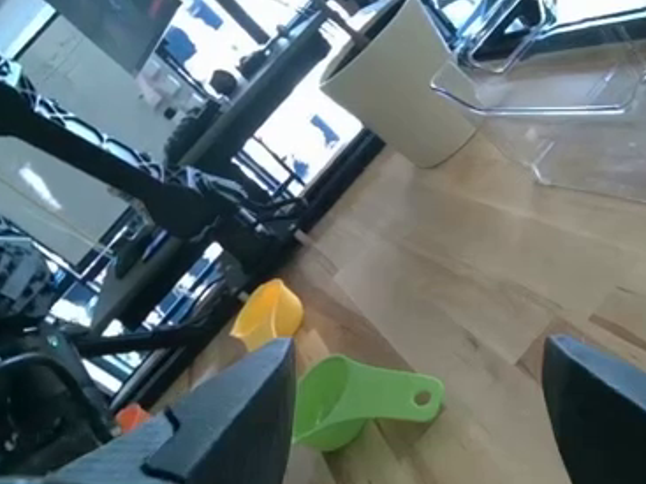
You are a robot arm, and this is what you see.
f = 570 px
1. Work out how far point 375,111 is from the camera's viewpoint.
Relative to the camera, point 375,111 sits at a depth of 21.9 in.
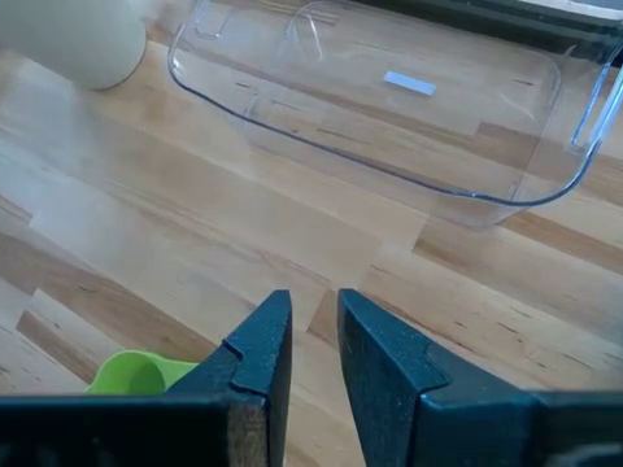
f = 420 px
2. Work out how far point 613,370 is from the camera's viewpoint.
Relative to the camera, point 613,370 sits at a depth of 11.2 in.
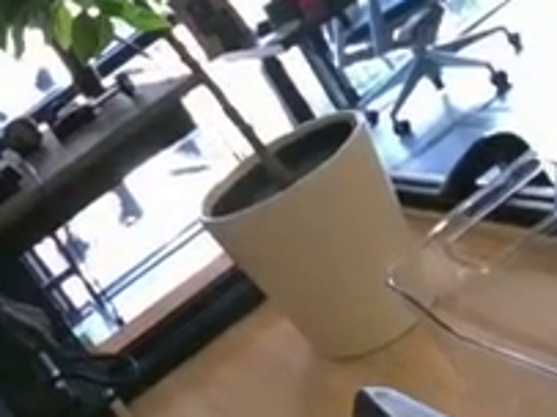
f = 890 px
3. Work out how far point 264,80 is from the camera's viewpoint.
Relative to the camera, point 264,80 sits at a depth of 128.2 in.
